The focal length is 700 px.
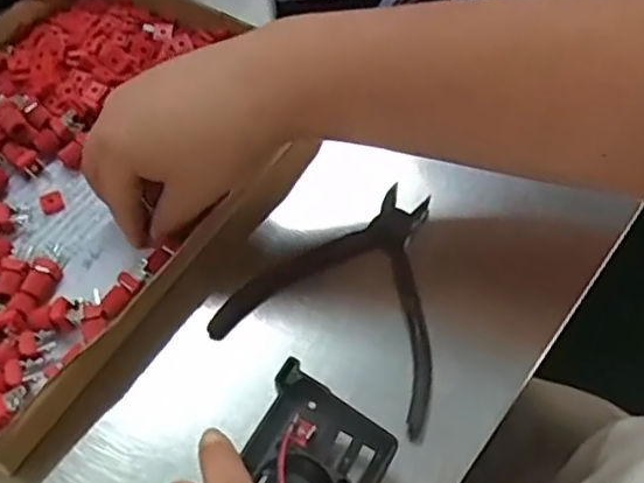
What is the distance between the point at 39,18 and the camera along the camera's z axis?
0.504 meters

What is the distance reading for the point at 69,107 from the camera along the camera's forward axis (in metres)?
0.454

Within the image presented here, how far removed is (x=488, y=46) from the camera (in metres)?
0.351

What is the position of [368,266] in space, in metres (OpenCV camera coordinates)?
(0.028, 0.015, 0.419)

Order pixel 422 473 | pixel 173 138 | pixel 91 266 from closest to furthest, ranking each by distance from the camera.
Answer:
1. pixel 173 138
2. pixel 91 266
3. pixel 422 473

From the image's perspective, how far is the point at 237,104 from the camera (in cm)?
35.9

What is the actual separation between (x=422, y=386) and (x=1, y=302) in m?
0.234

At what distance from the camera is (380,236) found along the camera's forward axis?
424mm

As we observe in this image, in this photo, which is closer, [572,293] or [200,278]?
[200,278]

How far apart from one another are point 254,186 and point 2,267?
15.1 cm

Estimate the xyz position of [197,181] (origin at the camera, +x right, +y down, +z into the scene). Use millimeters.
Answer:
(-67, -33, 378)

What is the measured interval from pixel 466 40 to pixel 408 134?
56 mm

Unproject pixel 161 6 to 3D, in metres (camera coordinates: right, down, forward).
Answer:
(-0.118, -0.173, 0.513)

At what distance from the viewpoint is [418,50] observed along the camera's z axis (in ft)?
1.177

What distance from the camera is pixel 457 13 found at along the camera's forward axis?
0.351m

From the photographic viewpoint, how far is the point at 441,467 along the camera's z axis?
470 mm

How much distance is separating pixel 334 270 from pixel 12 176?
0.703 ft

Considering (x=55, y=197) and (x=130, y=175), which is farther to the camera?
(x=55, y=197)

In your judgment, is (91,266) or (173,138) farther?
(91,266)

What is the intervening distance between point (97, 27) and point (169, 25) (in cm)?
5.3

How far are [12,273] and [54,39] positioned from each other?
0.194 m

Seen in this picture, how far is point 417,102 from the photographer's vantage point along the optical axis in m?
0.371

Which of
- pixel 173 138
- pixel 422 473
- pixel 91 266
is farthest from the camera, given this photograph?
pixel 422 473
